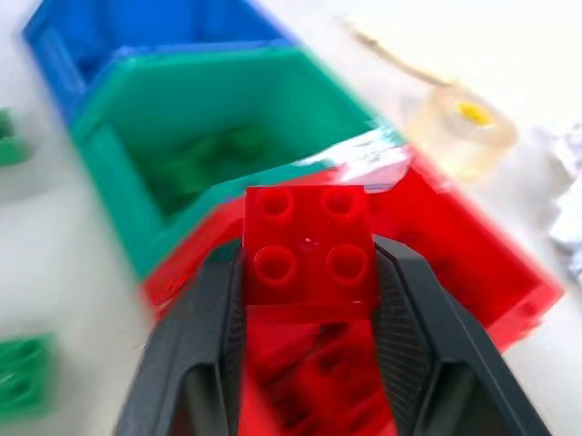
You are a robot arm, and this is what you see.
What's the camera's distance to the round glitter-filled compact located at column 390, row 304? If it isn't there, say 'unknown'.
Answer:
unknown
Pixel column 368, row 161 is how far from the camera?
Answer:
8.5in
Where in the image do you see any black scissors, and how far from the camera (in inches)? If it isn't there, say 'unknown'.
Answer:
unknown
Tell me the distance between the red block located at column 308, row 240 and pixel column 306, row 202. If it isn't there, say 'unknown'.
Answer:
0.4in
What distance separates pixel column 538, row 271 from the camera?
Answer:
7.8in
